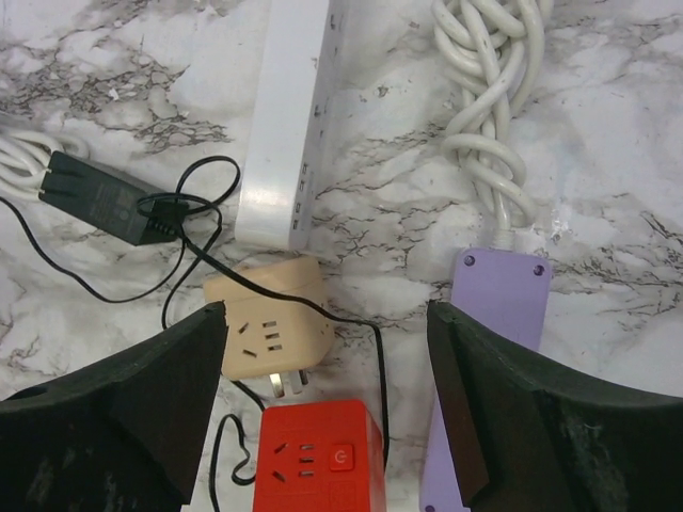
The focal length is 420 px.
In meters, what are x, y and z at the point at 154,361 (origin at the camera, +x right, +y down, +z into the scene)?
(-0.043, 0.023, 0.093)

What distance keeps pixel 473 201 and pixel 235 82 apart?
6.75 inches

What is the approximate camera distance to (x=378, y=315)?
0.876 ft

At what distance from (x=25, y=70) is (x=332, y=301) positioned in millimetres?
276

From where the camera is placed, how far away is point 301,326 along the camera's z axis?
21.7 centimetres

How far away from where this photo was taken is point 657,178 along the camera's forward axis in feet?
0.78

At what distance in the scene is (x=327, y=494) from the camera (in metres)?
0.20

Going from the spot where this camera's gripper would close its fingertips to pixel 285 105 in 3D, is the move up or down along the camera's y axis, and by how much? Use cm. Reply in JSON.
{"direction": "up", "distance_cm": 10.0}

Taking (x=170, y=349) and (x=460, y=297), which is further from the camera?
(x=460, y=297)

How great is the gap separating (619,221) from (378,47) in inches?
7.02

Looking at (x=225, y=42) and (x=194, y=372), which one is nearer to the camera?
(x=194, y=372)

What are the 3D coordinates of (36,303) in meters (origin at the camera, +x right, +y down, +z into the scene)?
(-0.228, 0.033, 0.306)

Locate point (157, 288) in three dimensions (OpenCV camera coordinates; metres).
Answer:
(-0.130, 0.021, 0.290)

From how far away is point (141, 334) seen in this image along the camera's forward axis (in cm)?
29.4

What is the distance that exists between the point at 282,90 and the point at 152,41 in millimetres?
130

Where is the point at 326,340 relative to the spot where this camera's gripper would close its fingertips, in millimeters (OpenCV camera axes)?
(-5, 26, 82)

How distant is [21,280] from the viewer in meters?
0.31

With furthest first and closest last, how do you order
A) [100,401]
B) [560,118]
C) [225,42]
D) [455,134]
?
[225,42], [560,118], [455,134], [100,401]

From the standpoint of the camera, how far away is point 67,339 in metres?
0.30

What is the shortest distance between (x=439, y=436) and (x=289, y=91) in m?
0.21

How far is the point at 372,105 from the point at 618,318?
0.20 metres

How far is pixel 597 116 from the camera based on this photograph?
0.24 metres

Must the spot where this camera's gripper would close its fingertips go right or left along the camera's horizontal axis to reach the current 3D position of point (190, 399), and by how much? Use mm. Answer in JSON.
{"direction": "left", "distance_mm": 36}

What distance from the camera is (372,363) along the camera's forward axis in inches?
10.61

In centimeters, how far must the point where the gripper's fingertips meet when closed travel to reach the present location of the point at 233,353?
9.6

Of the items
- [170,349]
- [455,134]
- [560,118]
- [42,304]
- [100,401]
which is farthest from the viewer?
[42,304]

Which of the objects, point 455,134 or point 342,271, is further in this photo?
point 342,271
